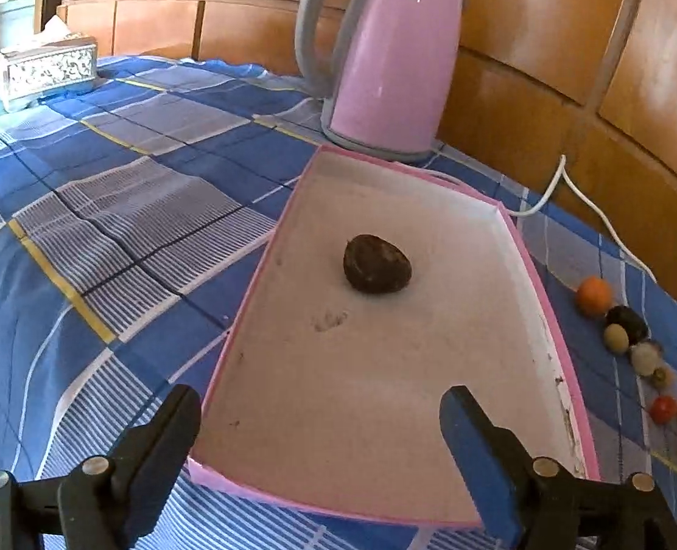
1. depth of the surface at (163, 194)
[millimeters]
273
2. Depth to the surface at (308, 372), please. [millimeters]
183
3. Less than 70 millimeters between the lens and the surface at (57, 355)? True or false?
False
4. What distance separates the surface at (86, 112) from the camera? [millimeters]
391
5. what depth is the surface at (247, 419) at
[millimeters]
155
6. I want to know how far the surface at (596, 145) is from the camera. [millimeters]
439
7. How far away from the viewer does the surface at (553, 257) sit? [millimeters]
370
